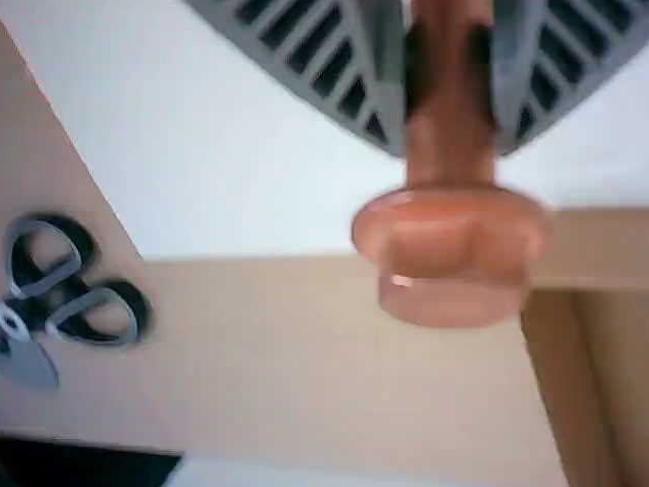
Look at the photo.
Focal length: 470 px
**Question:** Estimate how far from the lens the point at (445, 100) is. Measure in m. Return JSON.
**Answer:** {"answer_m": 0.081}

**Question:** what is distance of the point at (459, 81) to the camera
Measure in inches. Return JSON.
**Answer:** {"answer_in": 3.2}

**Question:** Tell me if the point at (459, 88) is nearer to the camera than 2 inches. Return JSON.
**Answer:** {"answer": false}

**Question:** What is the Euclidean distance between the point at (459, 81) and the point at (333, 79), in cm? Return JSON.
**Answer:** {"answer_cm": 2.4}

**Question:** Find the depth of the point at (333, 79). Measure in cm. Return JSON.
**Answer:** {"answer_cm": 7.3}

